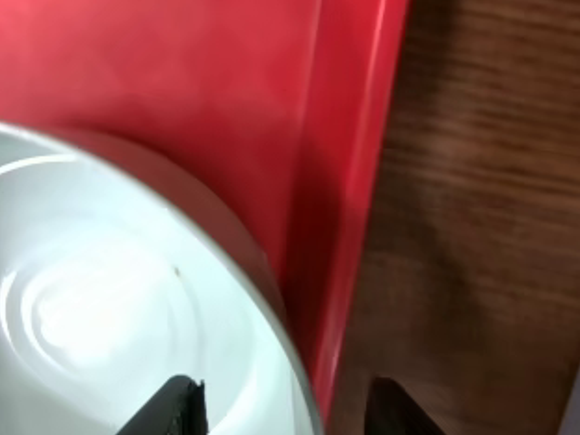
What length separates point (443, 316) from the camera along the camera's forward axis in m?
0.14

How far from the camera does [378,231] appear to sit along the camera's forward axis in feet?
0.45

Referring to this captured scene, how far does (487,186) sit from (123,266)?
3.37 inches

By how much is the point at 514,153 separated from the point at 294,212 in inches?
1.91

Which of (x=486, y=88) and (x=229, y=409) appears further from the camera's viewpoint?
(x=229, y=409)

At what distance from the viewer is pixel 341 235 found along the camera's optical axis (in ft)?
0.39

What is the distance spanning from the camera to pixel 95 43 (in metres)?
0.13

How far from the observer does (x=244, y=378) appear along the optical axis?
0.15m

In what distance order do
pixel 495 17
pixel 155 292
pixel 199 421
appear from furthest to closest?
pixel 155 292 > pixel 495 17 > pixel 199 421

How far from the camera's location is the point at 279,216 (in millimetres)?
136

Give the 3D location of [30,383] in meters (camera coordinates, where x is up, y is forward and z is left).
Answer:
(-0.043, 0.156, 0.067)

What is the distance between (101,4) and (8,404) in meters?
0.10

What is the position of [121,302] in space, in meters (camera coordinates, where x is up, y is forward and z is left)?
(-0.021, 0.148, 0.041)

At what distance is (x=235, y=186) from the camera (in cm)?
13.5

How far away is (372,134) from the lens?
0.11m

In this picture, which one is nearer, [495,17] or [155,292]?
[495,17]

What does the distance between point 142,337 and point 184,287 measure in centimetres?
1.9

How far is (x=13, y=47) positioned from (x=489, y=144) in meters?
0.10

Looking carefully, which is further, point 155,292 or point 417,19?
point 155,292

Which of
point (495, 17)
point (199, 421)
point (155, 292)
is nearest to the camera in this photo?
point (199, 421)

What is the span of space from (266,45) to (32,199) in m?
0.07

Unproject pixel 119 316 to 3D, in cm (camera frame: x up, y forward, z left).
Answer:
(-2.4, 15.0, 4.2)

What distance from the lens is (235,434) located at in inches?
5.90
